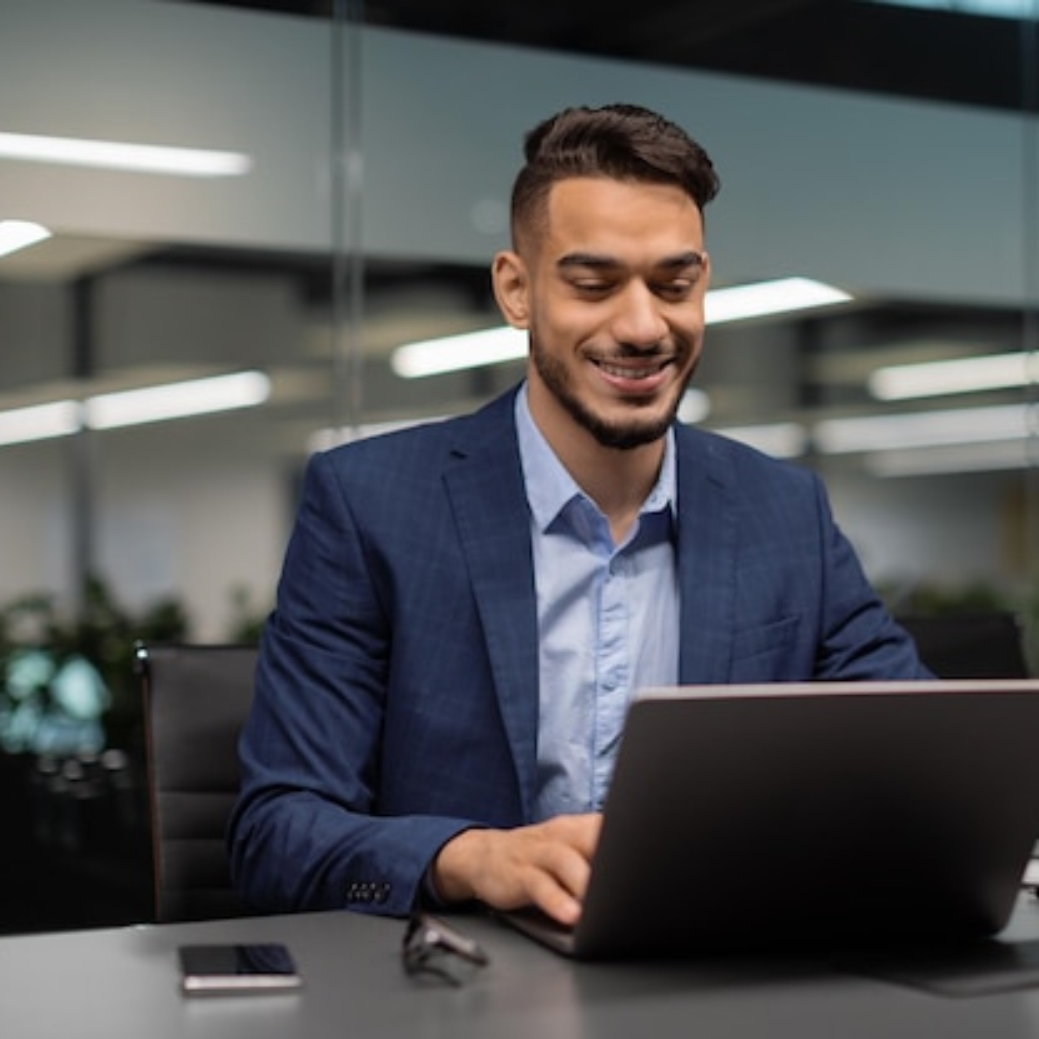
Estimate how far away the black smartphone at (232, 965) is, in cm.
145.2
